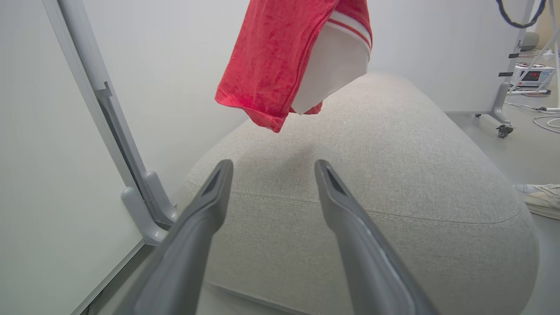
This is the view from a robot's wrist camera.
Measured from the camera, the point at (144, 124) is 23.5 inches away.
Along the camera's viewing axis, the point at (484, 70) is 41.4 inches out.
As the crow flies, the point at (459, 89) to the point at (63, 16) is 62.9 inches.
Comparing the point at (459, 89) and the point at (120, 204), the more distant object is the point at (459, 89).
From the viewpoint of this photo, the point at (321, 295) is 12.6 inches away.
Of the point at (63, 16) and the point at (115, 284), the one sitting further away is the point at (115, 284).
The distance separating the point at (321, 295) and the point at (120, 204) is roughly 20.8 inches.
